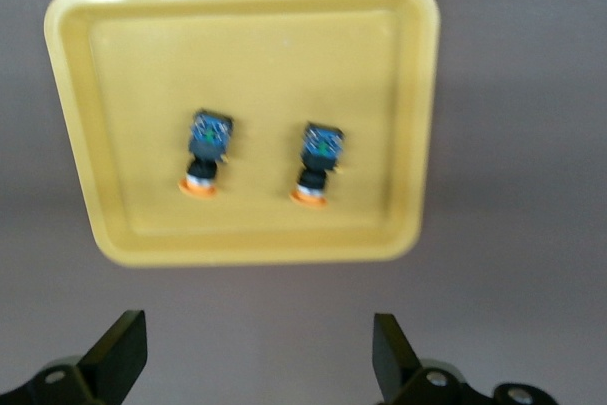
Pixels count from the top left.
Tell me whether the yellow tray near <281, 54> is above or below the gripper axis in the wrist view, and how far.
Up by 15.3 cm.
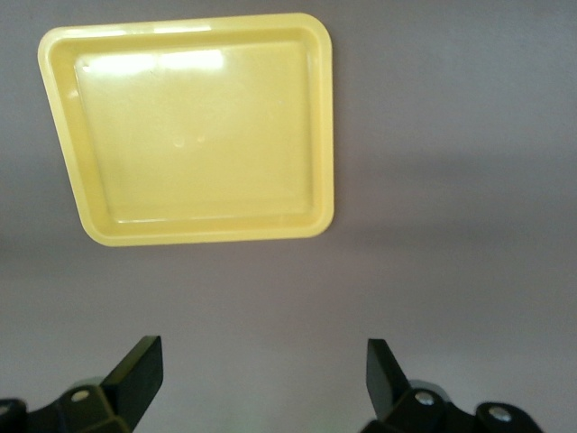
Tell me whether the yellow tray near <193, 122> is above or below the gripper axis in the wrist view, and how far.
Up by 14.8 cm.
